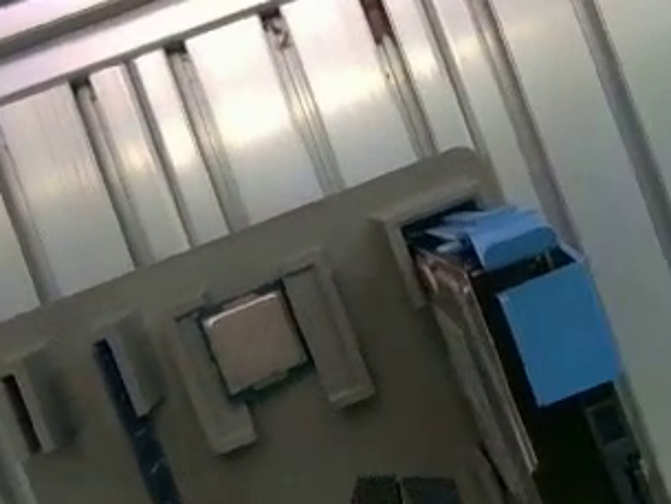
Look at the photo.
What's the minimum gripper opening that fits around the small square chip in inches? About 1.3 in.
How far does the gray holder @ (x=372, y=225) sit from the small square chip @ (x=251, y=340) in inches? About 2.5 in.
